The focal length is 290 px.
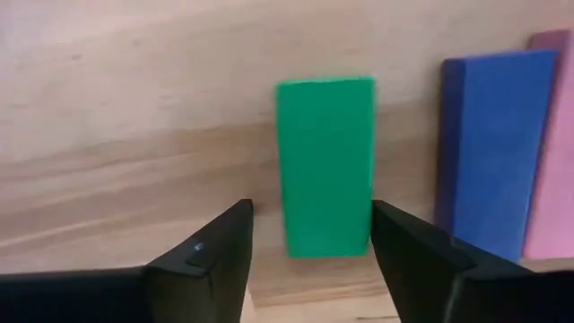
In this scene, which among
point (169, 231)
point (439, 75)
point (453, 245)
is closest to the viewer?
point (453, 245)

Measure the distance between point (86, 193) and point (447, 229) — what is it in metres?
0.14

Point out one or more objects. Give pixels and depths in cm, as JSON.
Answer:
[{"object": "green block", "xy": [325, 166], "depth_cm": 9.0}, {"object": "blue block", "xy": [489, 153], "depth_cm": 9.0}]

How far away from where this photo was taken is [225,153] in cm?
10.6

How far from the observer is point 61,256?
0.12 meters

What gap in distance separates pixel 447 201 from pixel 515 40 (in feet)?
0.18

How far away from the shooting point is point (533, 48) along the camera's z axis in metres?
0.09

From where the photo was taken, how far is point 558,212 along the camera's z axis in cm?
9.6

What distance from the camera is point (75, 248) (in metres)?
0.12

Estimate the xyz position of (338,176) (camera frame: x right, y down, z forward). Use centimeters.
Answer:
(1.4, 0.5, 9.1)

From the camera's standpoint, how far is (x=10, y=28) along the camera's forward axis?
0.306ft

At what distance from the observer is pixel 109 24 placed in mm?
92

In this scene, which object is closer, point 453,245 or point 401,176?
point 453,245

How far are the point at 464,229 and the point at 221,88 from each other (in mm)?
96

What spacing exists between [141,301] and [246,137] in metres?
0.07

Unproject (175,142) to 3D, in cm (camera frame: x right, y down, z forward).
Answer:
(-4.2, -0.7, 10.5)

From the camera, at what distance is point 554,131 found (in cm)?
8.7

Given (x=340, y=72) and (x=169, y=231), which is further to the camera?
(x=169, y=231)
